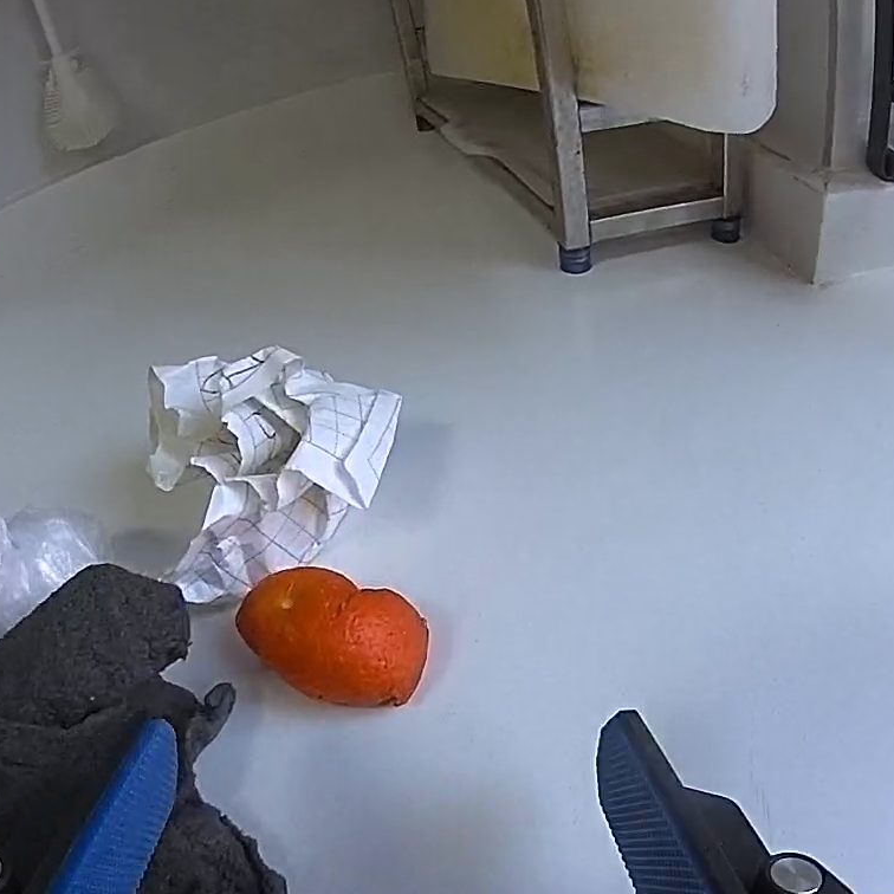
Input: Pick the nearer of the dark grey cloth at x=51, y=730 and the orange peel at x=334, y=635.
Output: dark grey cloth
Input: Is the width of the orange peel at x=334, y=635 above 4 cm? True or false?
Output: false
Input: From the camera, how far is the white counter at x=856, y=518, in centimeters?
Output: 16.2
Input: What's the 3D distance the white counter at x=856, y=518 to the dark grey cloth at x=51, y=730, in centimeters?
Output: 19.6
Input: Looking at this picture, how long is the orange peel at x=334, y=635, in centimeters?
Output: 4.3
